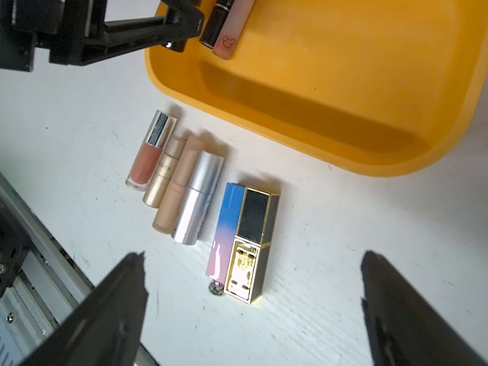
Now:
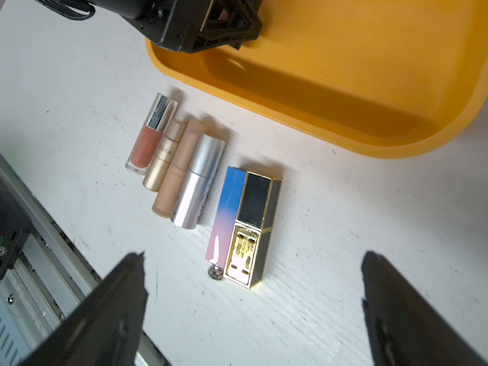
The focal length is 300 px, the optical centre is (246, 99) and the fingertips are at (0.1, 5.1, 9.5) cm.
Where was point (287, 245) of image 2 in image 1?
[285, 260]
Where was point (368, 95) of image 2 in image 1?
[362, 112]
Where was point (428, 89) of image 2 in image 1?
[419, 106]
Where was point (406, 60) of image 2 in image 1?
[397, 78]
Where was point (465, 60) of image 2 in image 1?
[453, 78]
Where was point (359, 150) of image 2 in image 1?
[353, 168]
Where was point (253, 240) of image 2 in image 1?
[253, 255]
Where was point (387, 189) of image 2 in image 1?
[381, 204]
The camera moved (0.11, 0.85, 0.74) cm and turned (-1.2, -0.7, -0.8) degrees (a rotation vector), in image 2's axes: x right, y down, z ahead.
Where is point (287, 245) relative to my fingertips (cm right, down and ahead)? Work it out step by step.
In image 1: (285, 260)
Lens distortion: small
With the camera's turn undone = (285, 260) rotated by (1.2, 0.7, 0.8) degrees = (286, 253)
Shift in y = 253 − 245 = 8 px, too small to triangulate
Depth ≈ 22.8 cm
Right of the camera ≈ 3.1 cm
Down from the camera ≈ 10.4 cm
Offset = (right, down, depth) − fingertips = (3.1, 10.4, 22.8) − (0.1, 5.1, 9.5) = (3.0, 5.3, 13.3) cm
If I closed now, would that point be between the fingertips? no
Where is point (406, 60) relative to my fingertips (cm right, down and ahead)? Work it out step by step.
In image 1: (397, 78)
Lens distortion: small, but non-square pixels can throw off triangulation
Depth ≈ 22.1 cm
Right of the camera ≈ 11.8 cm
Down from the camera ≈ -2.6 cm
Offset = (right, down, depth) − fingertips = (11.8, -2.6, 22.1) − (0.1, 5.1, 9.5) = (11.7, -7.7, 12.6) cm
If I closed now, would that point be between the fingertips? no
